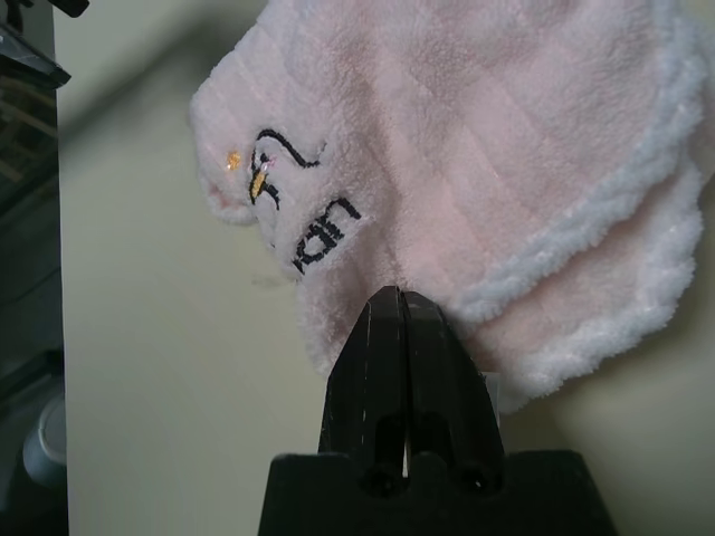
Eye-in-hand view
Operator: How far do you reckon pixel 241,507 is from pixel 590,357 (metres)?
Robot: 0.135
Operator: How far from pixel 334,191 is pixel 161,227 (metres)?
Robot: 0.164
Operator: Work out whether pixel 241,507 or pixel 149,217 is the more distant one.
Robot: pixel 149,217
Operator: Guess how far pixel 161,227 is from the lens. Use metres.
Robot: 0.249
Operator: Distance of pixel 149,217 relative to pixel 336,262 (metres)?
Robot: 0.181
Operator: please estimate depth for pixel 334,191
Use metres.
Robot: 0.121
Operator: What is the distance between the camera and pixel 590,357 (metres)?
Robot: 0.114
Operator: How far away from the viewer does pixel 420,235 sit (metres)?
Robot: 0.123
